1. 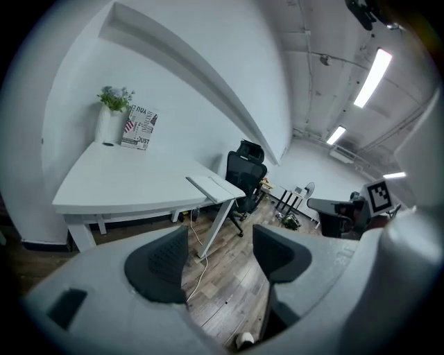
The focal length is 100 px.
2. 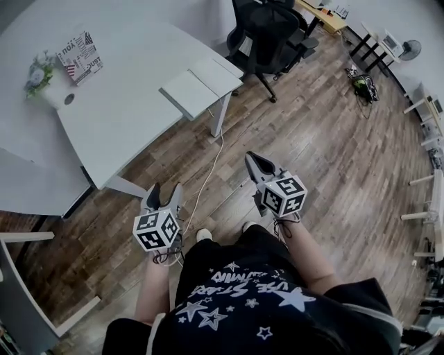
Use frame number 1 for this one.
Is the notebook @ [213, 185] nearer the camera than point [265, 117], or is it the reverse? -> The notebook @ [213, 185]
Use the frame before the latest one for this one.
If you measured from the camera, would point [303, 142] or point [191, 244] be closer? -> Point [191, 244]
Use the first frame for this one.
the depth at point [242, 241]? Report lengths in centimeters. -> 128.4 cm
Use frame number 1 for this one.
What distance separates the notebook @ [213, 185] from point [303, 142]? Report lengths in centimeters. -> 536.4 cm
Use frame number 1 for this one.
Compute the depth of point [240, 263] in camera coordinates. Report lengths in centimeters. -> 94.3 cm
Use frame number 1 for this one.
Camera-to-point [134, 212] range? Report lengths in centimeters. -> 21.1 cm
